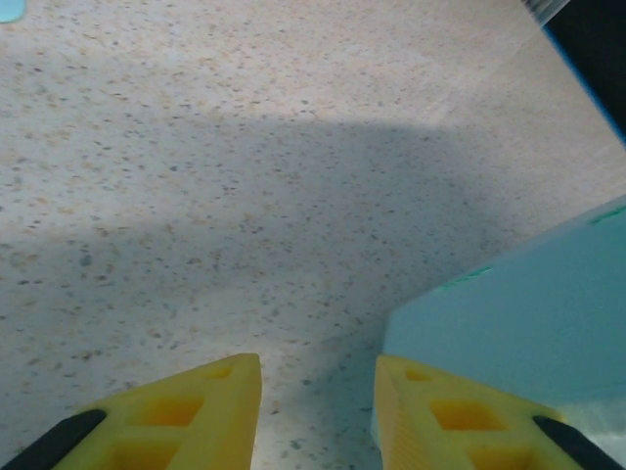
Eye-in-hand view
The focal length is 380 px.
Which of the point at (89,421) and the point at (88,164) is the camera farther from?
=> the point at (88,164)
